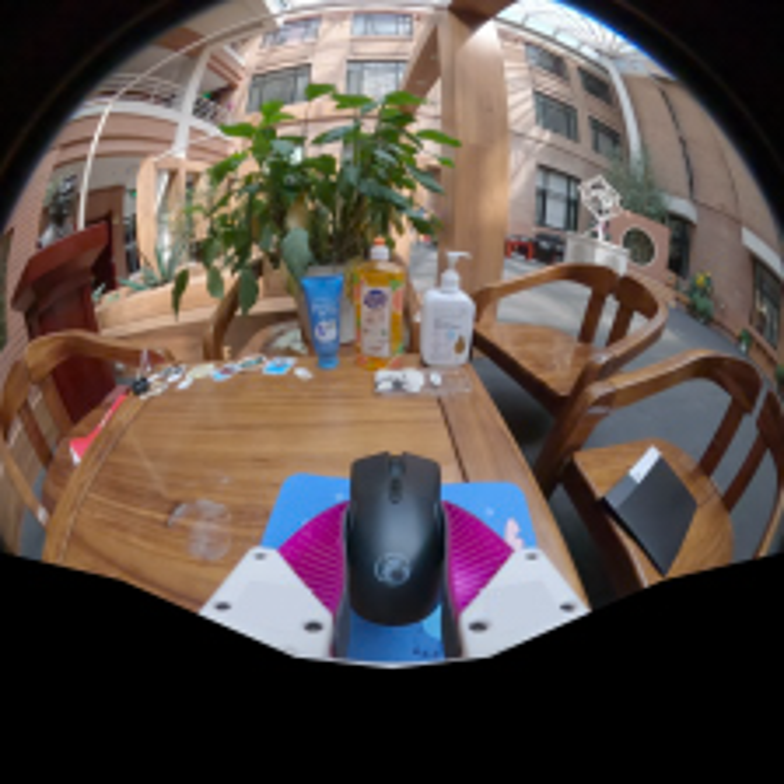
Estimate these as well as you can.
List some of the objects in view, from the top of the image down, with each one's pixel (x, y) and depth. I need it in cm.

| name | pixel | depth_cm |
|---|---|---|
| green potted plant | [295, 204] | 71.9 |
| orange liquid soap bottle | [379, 292] | 45.5 |
| blue squeeze tube | [323, 295] | 46.9 |
| white pump bottle | [446, 334] | 50.2 |
| wooden chair | [547, 365] | 90.8 |
| blue mouse pad | [498, 505] | 28.5 |

